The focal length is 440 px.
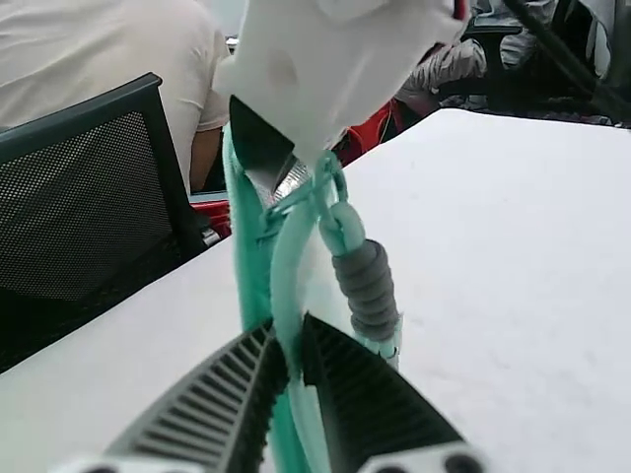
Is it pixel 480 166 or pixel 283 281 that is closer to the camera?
pixel 283 281

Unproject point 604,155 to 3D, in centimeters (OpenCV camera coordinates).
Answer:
(31.4, -8.9, 48.6)

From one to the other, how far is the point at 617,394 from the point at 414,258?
18.1cm

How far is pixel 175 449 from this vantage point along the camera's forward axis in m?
0.083

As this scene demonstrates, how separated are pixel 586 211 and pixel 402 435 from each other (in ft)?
1.321

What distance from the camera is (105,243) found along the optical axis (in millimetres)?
670

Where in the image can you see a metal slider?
[293, 179]

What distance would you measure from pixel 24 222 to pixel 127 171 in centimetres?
14.4

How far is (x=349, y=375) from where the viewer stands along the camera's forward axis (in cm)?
10.5

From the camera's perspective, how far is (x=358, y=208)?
1.627ft

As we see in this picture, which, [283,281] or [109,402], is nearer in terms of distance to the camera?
[283,281]

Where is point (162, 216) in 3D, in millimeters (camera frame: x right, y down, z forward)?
(-248, -32, 715)

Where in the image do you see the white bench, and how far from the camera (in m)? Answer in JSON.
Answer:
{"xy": [513, 247], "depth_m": 0.386}

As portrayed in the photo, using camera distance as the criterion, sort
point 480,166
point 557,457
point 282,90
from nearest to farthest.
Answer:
point 282,90 → point 557,457 → point 480,166

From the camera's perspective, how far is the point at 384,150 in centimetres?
60.7

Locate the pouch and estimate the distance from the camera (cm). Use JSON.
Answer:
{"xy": [247, 267], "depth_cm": 13.3}

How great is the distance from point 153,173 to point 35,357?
0.336 metres

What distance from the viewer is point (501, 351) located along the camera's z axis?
30.6 centimetres

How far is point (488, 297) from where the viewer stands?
0.347 m

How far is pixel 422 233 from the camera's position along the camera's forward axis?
43.2cm

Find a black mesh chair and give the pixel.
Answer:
(90,207)
